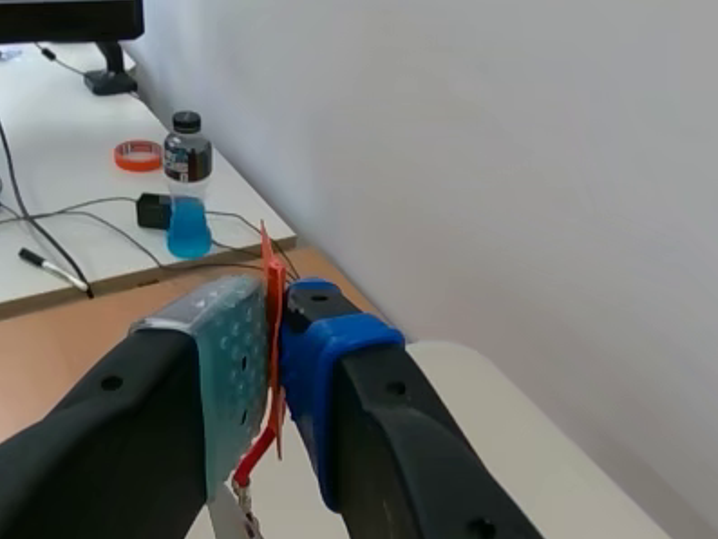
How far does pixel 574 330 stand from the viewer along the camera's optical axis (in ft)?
2.45

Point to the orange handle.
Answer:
[273,349]

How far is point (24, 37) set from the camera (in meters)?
1.26

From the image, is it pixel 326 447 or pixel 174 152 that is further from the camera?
pixel 174 152

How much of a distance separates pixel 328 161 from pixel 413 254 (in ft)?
0.75

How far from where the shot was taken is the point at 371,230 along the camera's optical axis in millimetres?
1024

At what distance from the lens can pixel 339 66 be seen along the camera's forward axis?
1.01m

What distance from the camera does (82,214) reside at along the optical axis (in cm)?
113.8

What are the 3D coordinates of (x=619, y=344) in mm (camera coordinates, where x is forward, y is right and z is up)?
(700, 256, -74)

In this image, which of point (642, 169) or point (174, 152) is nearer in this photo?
point (642, 169)

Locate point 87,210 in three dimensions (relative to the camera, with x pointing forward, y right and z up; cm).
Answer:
(115.0, -44.4, 9.6)

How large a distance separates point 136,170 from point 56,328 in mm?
429

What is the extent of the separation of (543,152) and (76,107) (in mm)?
1085

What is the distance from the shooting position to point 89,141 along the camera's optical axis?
134.0cm

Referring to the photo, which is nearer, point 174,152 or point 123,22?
point 174,152

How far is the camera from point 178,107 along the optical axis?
156.5 centimetres

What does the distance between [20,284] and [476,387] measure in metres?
0.68

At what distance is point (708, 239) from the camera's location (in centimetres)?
60.0
